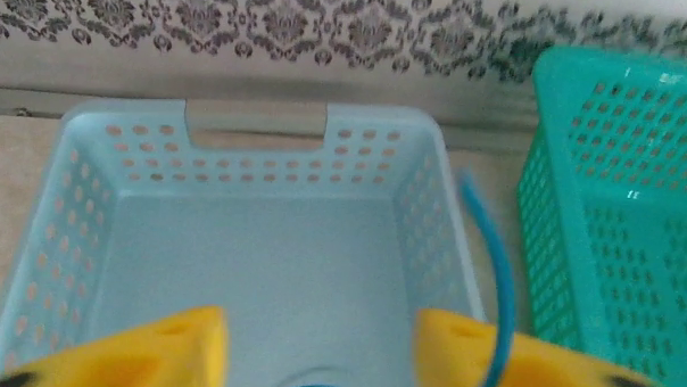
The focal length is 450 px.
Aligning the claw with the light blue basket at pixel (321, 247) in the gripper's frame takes 0.2 centimetres right and 10.4 centimetres down.
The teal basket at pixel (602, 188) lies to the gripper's right.
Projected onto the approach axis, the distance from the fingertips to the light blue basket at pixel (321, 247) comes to 17.1 centimetres.
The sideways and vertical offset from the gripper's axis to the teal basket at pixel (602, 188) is 21.3 centimetres right and 8.9 centimetres down.
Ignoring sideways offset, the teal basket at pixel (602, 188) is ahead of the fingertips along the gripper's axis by 22.5 centimetres.
